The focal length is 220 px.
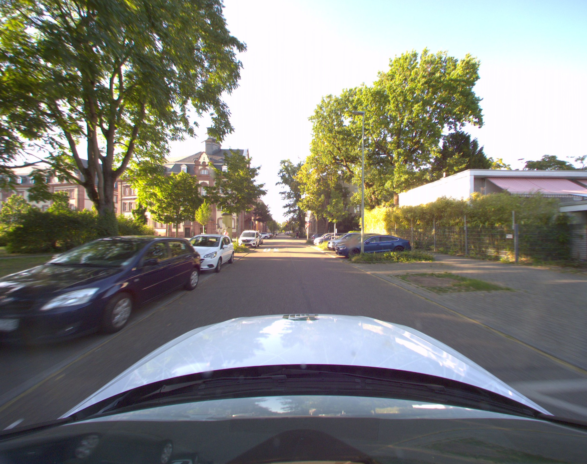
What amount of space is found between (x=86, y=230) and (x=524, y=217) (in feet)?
80.8

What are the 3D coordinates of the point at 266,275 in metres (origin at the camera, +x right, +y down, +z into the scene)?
(-1.13, 1.62, 8.08)

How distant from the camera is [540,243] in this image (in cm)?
1002

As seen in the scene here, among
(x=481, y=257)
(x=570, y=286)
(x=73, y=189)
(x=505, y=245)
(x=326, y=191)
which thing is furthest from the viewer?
(x=73, y=189)

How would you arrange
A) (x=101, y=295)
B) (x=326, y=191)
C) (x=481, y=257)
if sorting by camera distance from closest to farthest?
(x=101, y=295) < (x=481, y=257) < (x=326, y=191)

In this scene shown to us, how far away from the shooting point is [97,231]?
47.6 feet

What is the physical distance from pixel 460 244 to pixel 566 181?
12.5m

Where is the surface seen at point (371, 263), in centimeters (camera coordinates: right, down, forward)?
(370, 159, 1093)

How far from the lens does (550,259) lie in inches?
385

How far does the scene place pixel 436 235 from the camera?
48.2ft

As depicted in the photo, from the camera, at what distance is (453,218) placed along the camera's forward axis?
1340 centimetres

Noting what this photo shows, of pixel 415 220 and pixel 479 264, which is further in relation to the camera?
pixel 415 220

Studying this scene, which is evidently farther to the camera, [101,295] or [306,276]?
[306,276]

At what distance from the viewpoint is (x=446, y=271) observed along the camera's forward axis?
26.8 ft

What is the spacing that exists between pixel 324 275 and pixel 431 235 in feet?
36.7

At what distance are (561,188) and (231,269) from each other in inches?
932

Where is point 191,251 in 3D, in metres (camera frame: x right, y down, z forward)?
(-2.91, 0.56, 6.00)

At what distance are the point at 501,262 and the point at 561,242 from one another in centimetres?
274

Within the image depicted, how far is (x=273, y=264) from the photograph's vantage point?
35.1 feet

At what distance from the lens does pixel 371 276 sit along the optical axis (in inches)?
313

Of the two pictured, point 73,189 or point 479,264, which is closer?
point 479,264

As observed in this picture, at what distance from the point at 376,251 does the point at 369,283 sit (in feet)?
22.8

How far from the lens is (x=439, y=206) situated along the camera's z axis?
1417 centimetres
